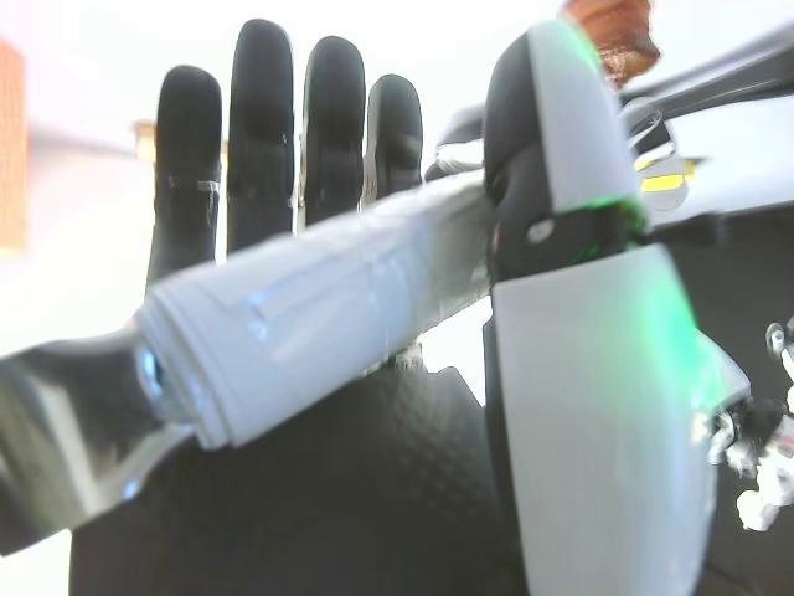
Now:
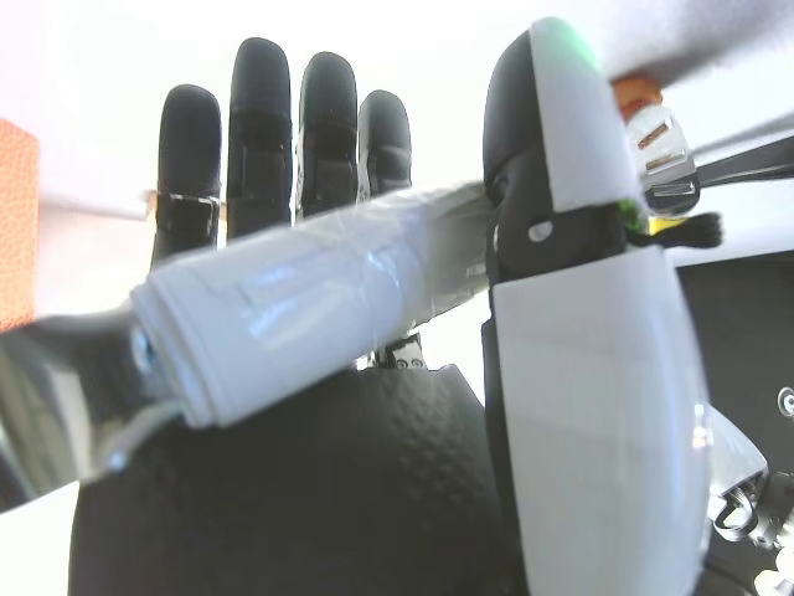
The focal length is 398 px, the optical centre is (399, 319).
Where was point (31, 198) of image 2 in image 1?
[20, 117]
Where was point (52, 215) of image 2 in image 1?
[41, 151]
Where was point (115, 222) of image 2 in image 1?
[106, 160]
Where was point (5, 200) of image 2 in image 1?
out of view
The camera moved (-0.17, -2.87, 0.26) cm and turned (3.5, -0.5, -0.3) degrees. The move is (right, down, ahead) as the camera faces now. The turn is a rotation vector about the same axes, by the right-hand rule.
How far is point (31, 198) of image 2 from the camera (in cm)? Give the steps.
Same point in image 1: (20, 117)
Lens distortion: too large to triangulate
Estimated depth: about 18.6 cm
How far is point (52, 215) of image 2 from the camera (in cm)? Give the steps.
Same point in image 1: (41, 151)
Lens distortion: too large to triangulate
Estimated depth: about 25.9 cm
